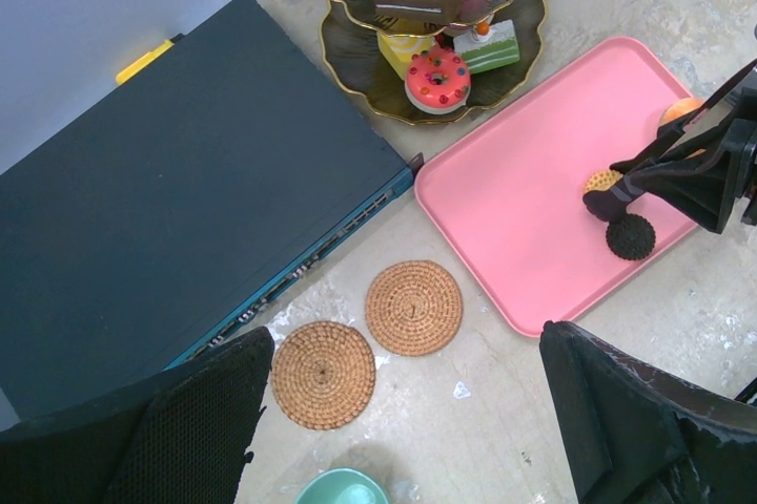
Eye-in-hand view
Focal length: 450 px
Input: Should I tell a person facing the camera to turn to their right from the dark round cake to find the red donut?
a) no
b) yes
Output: b
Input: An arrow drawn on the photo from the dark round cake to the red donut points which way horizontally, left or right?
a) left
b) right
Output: a
